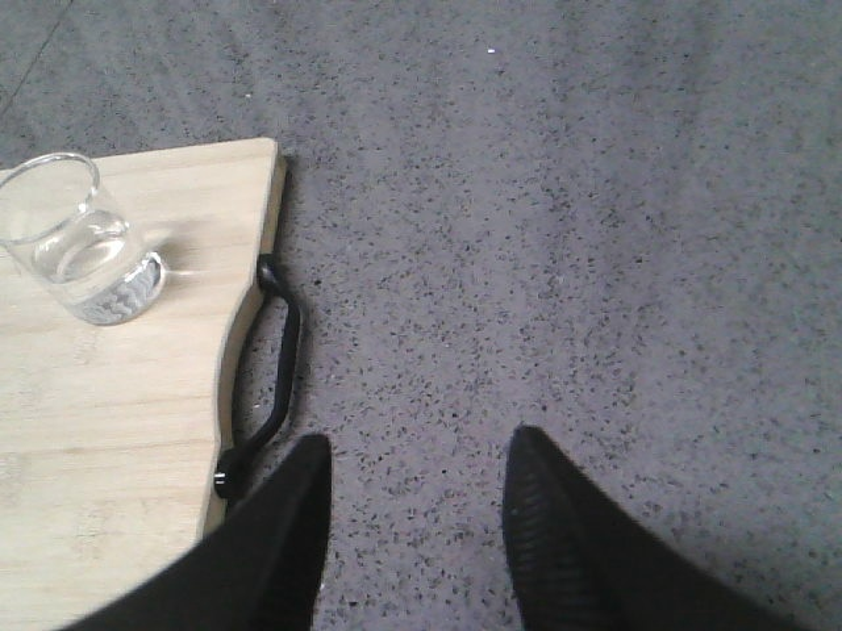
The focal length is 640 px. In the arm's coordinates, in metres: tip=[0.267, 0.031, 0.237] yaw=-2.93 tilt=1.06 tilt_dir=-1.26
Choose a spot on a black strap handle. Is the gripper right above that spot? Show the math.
Black strap handle: pixel (232, 473)
Where the gripper would land: (498, 628)
Gap right in the picture ~ -0.089 m
Gap up in the picture ~ 0.053 m
Picture right, in the arm's axes = (cos(yaw), sin(yaw)) = (cos(-2.93), sin(-2.93)) = (-0.978, -0.210)
Picture up, in the arm's axes = (-sin(yaw), cos(yaw)) = (0.210, -0.978)
Move = gap right * picture right + gap up * picture up = -0.089 * (-0.978, -0.210) + 0.053 * (0.210, -0.978) = (0.098, -0.033) m
New position = tip + move = (0.267, 0.031) + (0.098, -0.033) = (0.365, -0.002) m
Distance to move = sqrt(0.098**2 + (-0.033)**2) = 0.103 m
Lined up (within 0.02 m)? 0.103 >= 0.02, so no
